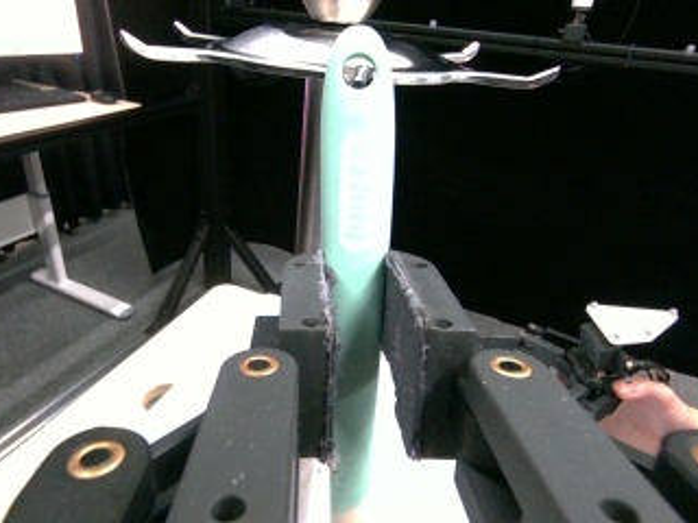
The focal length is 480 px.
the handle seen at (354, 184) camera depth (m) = 0.097
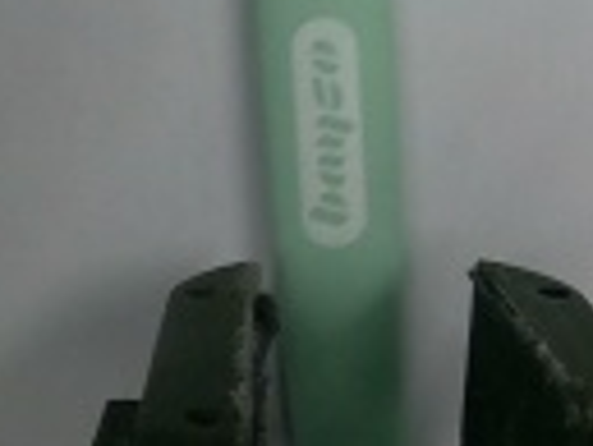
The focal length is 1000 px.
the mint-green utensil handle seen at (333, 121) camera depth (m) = 0.121
